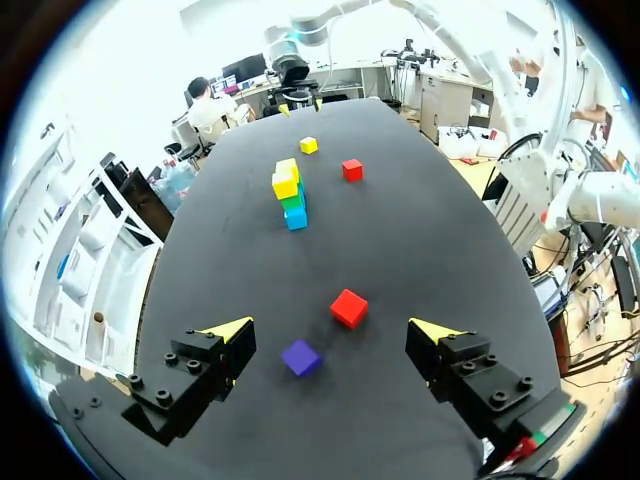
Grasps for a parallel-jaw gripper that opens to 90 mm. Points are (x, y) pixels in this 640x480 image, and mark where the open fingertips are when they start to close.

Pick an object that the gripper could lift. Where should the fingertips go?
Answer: [[340, 177], [364, 169]]

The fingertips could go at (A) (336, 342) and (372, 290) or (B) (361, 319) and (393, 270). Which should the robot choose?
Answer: A

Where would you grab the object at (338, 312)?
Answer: [[332, 300], [368, 324]]

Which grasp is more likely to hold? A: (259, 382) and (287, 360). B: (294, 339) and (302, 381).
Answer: B

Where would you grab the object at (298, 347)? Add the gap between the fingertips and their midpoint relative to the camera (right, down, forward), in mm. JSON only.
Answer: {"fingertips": [[289, 373], [321, 344]], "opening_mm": 53, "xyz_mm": [-28, 130, 213]}

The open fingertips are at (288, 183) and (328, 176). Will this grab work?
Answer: No

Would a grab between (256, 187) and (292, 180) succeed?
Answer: No

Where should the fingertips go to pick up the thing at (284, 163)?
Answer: [[272, 191], [306, 184]]

